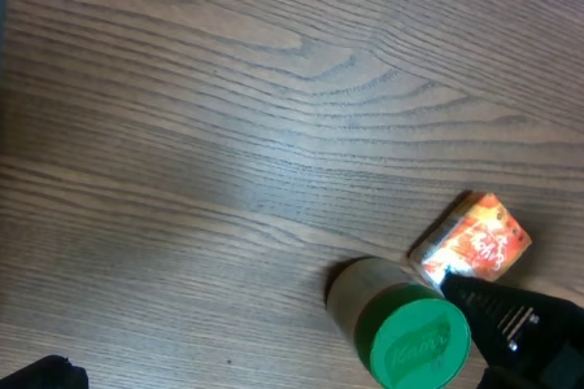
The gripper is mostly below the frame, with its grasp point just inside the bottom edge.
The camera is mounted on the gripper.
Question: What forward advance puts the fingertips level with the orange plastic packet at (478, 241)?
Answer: Still 20.1 cm.

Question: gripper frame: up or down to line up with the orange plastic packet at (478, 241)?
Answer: Move the gripper down.

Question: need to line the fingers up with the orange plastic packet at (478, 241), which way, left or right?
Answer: Going by the photo, right.

